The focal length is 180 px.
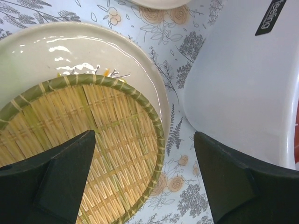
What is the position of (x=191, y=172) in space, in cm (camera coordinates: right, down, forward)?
(7.6, 9.7, 30.3)

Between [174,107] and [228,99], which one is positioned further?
[174,107]

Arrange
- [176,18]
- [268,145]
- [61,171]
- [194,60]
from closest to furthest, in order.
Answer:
[61,171] < [268,145] < [176,18] < [194,60]

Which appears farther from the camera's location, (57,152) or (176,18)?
(176,18)

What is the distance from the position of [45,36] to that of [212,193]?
0.182 metres

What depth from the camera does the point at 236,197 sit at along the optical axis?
82 millimetres

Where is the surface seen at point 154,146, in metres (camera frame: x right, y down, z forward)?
(0.010, 0.039, 0.220)

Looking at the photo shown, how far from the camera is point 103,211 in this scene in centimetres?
20.4

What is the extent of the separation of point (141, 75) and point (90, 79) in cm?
6.8

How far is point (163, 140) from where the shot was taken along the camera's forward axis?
220 millimetres

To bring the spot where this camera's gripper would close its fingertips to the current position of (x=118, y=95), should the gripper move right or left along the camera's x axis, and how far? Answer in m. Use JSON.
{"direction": "left", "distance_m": 0.027}

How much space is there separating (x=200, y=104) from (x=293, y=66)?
0.362ft

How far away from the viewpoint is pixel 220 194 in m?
0.099

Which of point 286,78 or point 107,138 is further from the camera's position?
point 107,138

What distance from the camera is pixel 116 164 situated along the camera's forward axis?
0.208m

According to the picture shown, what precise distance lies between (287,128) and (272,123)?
0.011 m

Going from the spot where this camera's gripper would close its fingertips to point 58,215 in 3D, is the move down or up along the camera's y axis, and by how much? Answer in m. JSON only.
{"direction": "down", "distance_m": 0.033}

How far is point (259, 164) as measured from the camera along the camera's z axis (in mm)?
82

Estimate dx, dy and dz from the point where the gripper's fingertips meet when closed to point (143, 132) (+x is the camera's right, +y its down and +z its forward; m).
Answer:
(-0.001, 0.003, 0.062)

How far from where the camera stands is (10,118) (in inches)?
5.57

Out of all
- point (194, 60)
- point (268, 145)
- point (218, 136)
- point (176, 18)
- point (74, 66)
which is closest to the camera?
point (268, 145)

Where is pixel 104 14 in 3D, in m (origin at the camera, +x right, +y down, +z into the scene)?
(-0.044, -0.104, 0.192)

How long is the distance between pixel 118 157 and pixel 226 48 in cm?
17.6

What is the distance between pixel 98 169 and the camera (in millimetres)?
200

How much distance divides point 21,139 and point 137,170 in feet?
0.408

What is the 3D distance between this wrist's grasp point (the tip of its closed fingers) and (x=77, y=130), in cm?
7.2

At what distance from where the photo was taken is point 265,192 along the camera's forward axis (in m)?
0.062
